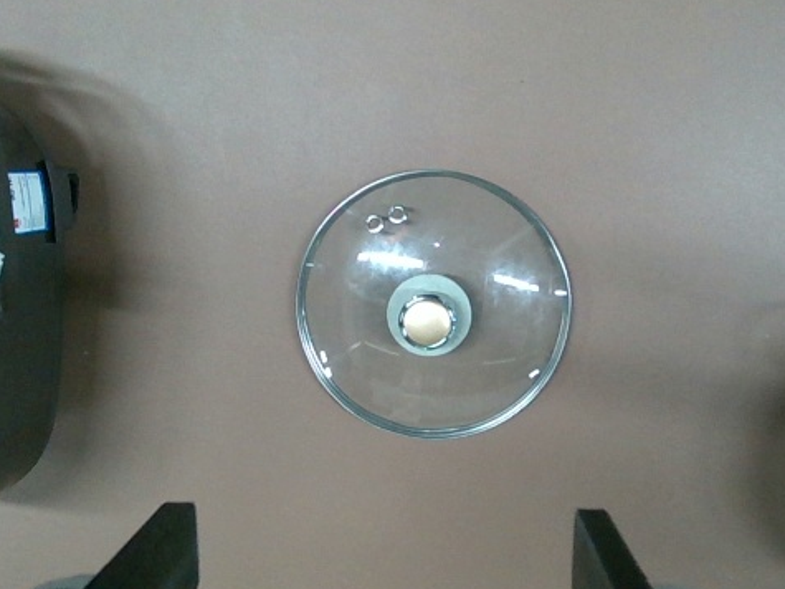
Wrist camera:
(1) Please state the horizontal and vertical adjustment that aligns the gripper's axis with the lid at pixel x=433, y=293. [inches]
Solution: 0.6 inches right, then 1.5 inches up
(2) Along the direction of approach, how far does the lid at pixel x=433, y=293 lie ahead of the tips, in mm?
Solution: 357 millimeters
